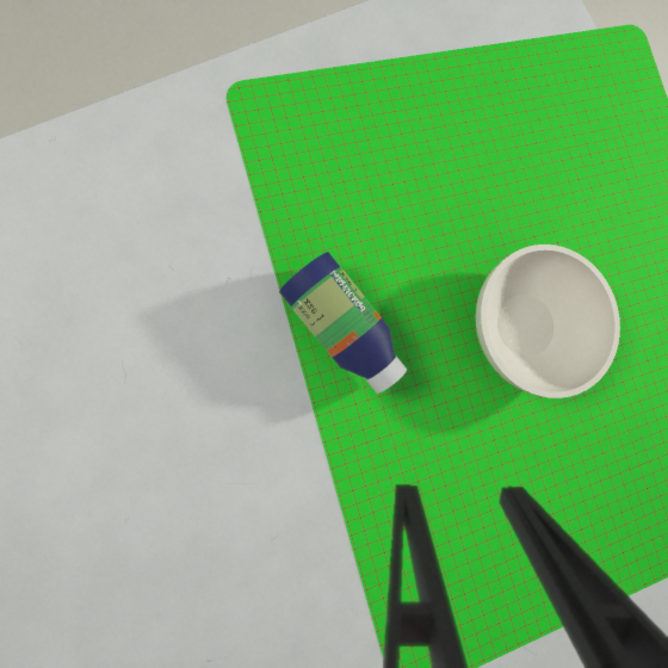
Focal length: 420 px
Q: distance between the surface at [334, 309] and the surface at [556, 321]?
0.216 m
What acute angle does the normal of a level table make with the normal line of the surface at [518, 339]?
0 degrees
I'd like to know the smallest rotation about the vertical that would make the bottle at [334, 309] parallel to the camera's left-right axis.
50 degrees
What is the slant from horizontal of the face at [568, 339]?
31 degrees
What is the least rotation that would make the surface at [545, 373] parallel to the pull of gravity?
53 degrees
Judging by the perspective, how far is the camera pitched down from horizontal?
78 degrees
